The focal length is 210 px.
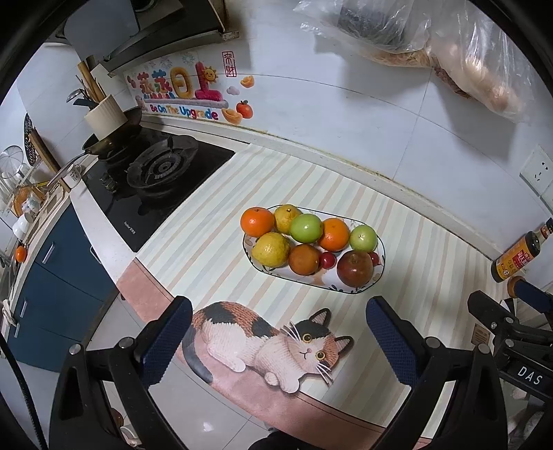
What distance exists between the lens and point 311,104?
42.5 cm

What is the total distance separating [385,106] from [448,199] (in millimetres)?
266

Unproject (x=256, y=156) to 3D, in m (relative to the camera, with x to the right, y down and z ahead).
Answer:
(-0.062, -0.229, 0.586)

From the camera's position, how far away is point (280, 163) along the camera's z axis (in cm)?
56.4

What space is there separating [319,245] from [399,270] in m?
0.18

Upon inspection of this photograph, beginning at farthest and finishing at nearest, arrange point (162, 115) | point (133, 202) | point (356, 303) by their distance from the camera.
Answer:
point (162, 115) > point (133, 202) > point (356, 303)

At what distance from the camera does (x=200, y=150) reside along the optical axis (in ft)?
2.05

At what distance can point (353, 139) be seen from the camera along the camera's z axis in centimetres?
44.0

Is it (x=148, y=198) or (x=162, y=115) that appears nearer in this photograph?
(x=148, y=198)

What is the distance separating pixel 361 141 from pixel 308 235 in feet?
0.89

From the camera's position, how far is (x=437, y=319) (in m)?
0.32

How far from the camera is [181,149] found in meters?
0.60

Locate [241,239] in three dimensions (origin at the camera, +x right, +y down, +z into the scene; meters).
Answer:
(-0.078, 0.009, 0.445)

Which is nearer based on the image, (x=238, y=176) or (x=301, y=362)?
(x=301, y=362)

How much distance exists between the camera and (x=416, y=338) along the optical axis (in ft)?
0.23

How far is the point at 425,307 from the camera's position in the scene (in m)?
0.34

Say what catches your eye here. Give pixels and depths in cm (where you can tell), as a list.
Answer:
- oval patterned dish [379,273]: 36.0 cm
- dark red apple [355,268]: 33.2 cm
- gas stove [155,180]: 51.5 cm
- utensil holder [103,114]

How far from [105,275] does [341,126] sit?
1466mm
